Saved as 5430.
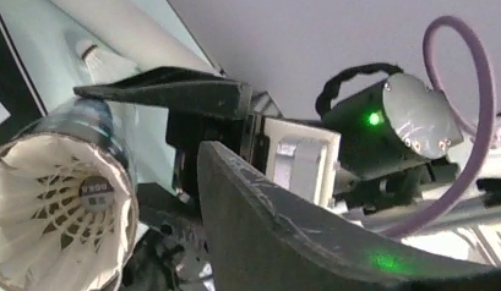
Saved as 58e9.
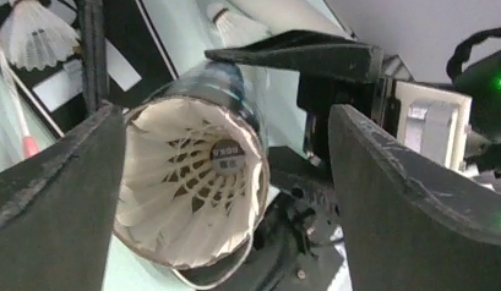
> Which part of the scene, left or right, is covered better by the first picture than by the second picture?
right
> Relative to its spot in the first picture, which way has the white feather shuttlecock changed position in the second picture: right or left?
right
